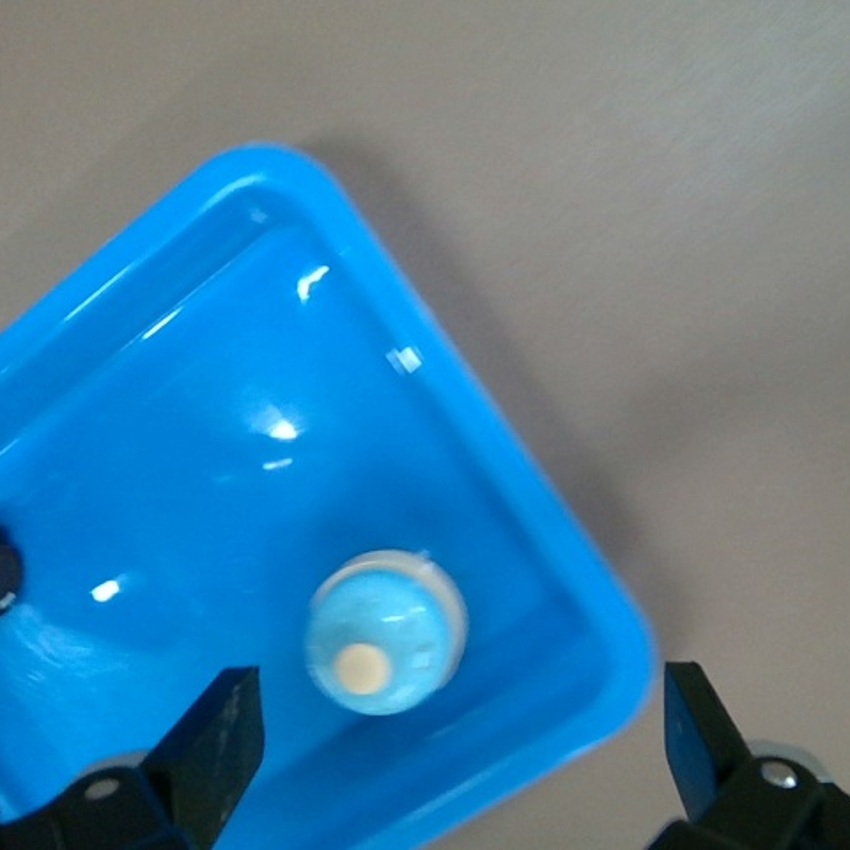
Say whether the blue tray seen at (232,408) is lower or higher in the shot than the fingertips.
Higher
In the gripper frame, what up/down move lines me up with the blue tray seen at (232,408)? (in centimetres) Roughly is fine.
Up 5 cm
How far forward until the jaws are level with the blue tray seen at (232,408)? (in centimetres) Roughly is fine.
About 13 cm
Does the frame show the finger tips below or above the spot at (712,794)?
Above
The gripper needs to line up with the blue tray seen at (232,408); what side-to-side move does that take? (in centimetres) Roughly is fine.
Left 10 cm
